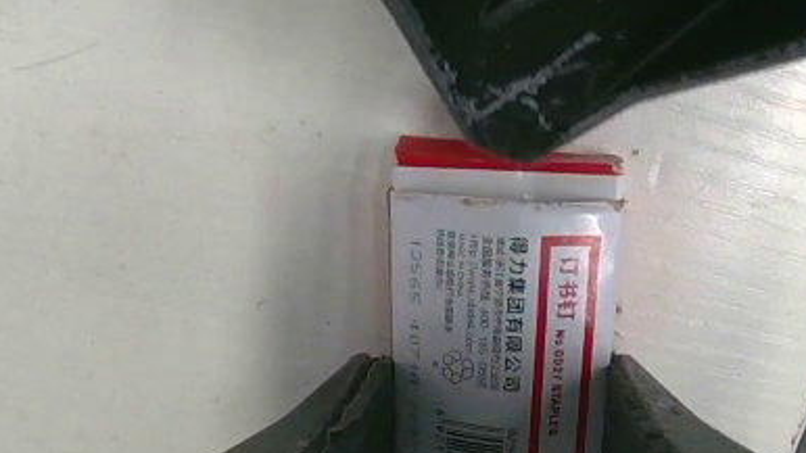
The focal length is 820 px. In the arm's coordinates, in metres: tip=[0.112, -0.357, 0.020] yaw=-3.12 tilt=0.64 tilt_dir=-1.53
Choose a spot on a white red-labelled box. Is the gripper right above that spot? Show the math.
White red-labelled box: pixel (504, 247)
Spot straight below the gripper: (498, 370)
Gap right in the image ≈ 0.002 m
Gap up in the image ≈ 0.026 m
Image right, in the arm's axes = (cos(yaw), sin(yaw)) = (cos(-3.12), sin(-3.12)) = (-1.000, -0.022)
Image up, in the arm's axes = (-sin(yaw), cos(yaw)) = (0.022, -1.000)
Move = gap right * image right + gap up * image up = 0.002 * (-1.000, -0.022) + 0.026 * (0.022, -1.000) = (-0.001, -0.026) m
New position = tip + move = (0.112, -0.357) + (-0.001, -0.026) = (0.111, -0.383) m
Length of the move = sqrt((-0.001)^2 + (-0.026)^2) = 0.026 m
Lined up (within 0.02 m)? 0.026 >= 0.02, so no
